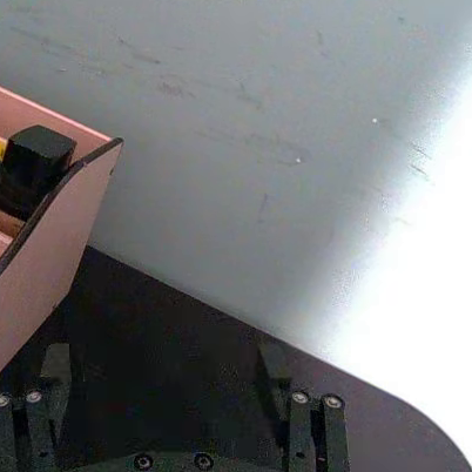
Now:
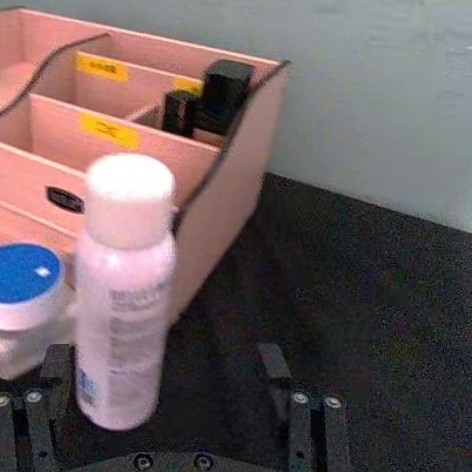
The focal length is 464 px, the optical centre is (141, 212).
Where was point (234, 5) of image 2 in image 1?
[78, 61]
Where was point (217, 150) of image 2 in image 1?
[9, 242]
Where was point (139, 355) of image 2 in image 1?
out of view
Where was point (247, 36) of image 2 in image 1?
[88, 98]
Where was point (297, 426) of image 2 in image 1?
on the gripper
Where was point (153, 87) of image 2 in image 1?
out of view
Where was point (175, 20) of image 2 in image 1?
[12, 61]
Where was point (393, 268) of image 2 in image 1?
[204, 382]
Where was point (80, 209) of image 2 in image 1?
out of view
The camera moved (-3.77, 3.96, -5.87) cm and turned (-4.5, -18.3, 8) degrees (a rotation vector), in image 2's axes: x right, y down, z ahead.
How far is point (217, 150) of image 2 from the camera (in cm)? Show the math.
Same point in image 1: (9, 242)
Lens distortion: small
With the camera's turn undone = (9, 242) rotated by (4.5, 18.3, -8) degrees = (163, 212)
Parallax in y = 212 - 150 = 62 px
Pixels from centre = 212 - 212 = 0 px
Depth = (focal length * move down - pixels from centre * move ahead) / parallax = (464 * 3.96 - 0 * (-5.87)) / 62 = (1837.44 - 0) / 62 = 1837.44 / 62 = 29.6 cm
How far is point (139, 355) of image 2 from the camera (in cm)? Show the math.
Same point in image 1: out of view, so can't triangulate
Depth ≈ 21.2 cm
